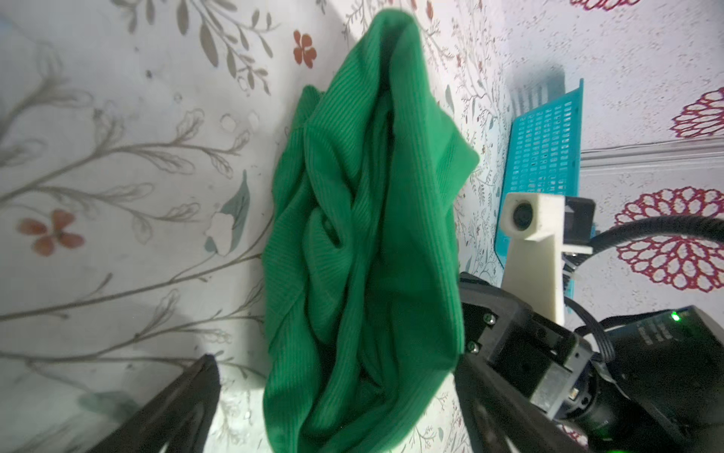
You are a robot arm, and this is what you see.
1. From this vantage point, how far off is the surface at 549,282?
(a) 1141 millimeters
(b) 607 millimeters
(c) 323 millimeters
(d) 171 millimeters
(d)
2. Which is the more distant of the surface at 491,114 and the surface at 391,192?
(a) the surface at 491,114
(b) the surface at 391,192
(a)
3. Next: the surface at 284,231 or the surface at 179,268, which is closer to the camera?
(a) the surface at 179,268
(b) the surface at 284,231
(a)
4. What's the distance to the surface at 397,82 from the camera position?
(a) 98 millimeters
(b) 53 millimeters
(a)
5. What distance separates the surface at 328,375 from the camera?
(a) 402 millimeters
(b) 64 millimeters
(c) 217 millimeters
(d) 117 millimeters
(d)
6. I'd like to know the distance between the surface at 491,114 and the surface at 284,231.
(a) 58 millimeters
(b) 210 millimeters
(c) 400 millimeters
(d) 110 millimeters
(c)
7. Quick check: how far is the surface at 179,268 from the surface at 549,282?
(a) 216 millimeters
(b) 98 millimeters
(a)
